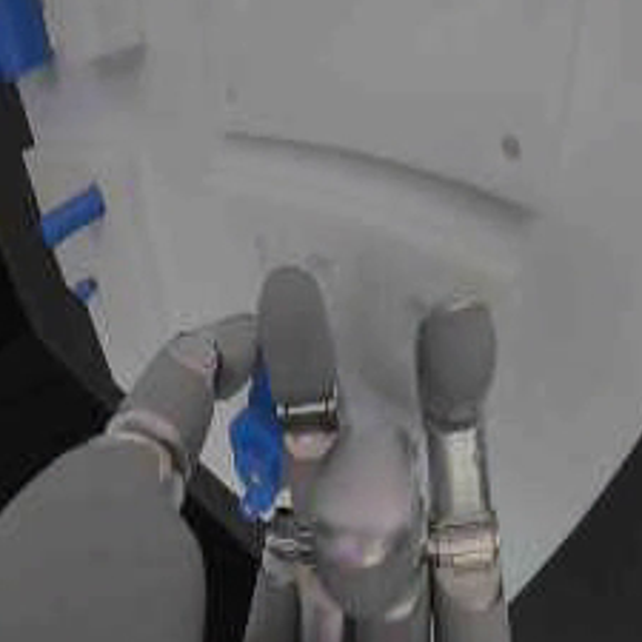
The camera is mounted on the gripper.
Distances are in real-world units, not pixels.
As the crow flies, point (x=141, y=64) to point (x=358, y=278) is 12.2cm.
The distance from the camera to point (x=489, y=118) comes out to 9.0cm.
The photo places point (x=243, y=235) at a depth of 16.2cm.
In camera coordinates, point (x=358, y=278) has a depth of 13.4cm.
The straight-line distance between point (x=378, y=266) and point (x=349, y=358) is 3.5cm.
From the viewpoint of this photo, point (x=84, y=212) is 18.8cm away.
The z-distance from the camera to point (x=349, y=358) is 15.1cm.
